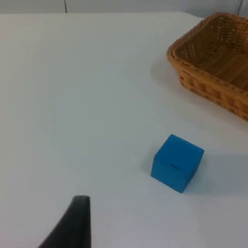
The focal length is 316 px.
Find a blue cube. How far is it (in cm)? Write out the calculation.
Position in the image: (176, 162)
Opposite edges: (164, 183), (188, 141)
Apparent span = sqrt((188 - 164)**2 + (183 - 141)**2) = 48 px
Physical span ~ 6.7 cm
Distance = focal length * physical span / apparent span = 316 * 6.7 / 48 = 44.1 cm
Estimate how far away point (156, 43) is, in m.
0.659
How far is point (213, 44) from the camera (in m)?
0.621
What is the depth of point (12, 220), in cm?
41.3
